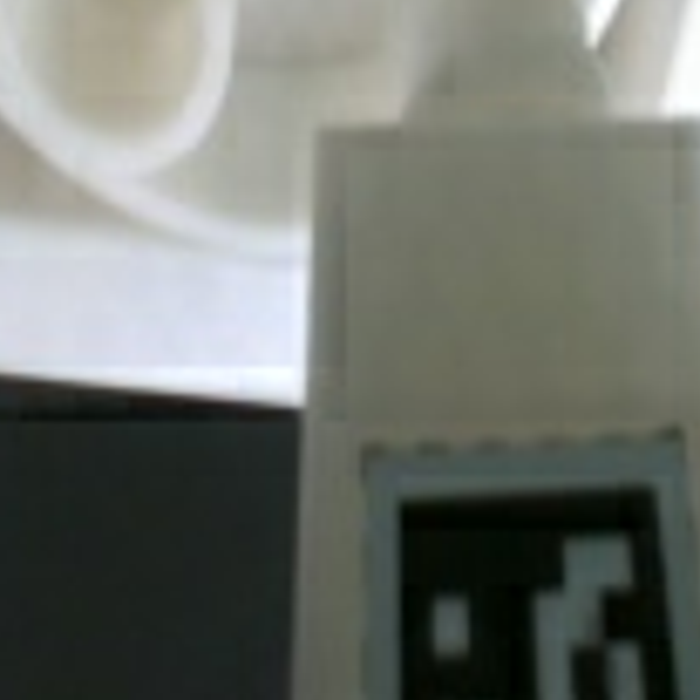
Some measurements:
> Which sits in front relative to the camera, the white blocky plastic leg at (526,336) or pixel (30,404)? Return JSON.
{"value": "white blocky plastic leg at (526,336)"}
